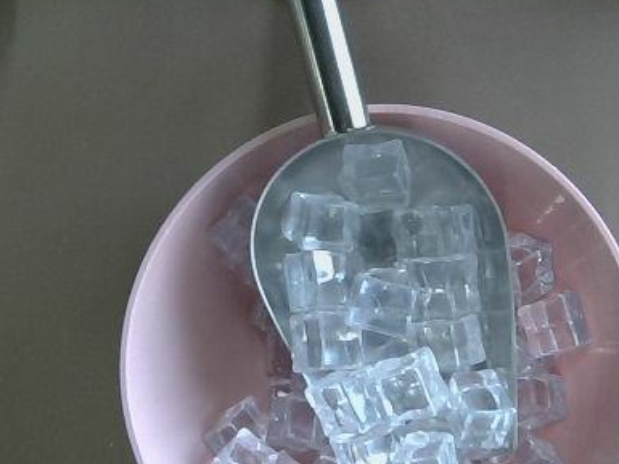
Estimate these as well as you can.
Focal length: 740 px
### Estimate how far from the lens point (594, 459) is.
Approx. 278 millimetres

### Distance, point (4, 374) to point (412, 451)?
Approx. 230 millimetres

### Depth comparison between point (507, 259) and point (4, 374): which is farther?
Point (4, 374)

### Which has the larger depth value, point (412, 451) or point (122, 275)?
Point (122, 275)

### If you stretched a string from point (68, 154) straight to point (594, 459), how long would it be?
Approx. 297 millimetres

